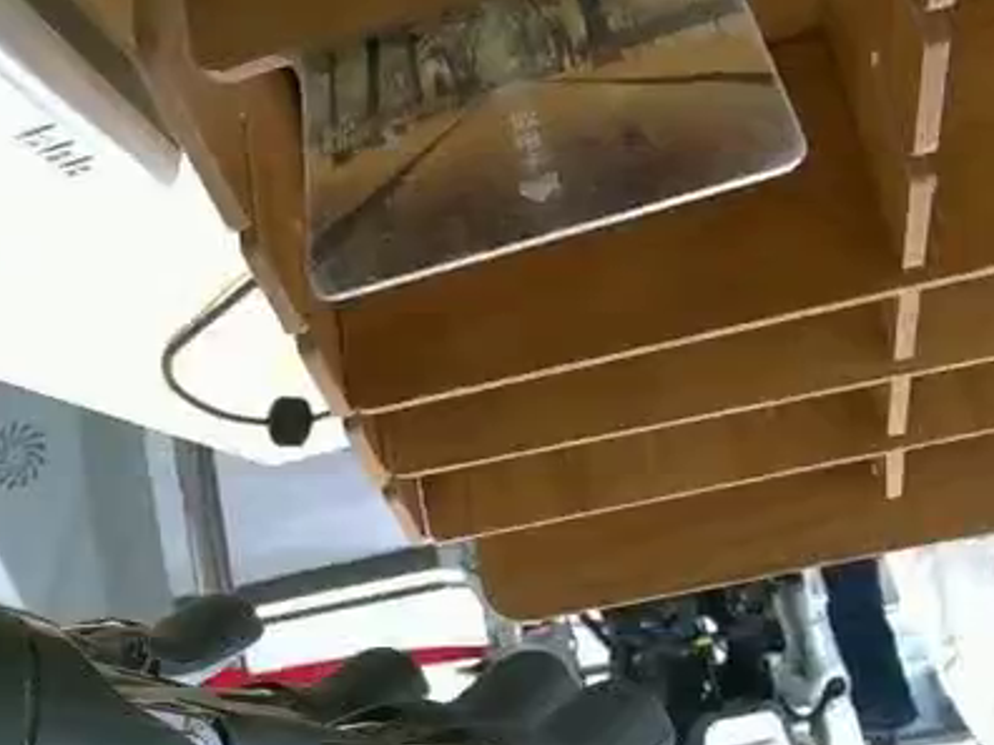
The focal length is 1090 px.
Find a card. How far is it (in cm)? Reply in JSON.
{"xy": [533, 106], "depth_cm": 13.0}
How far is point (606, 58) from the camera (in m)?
0.13
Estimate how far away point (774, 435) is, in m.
0.23
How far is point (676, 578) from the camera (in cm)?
26.4
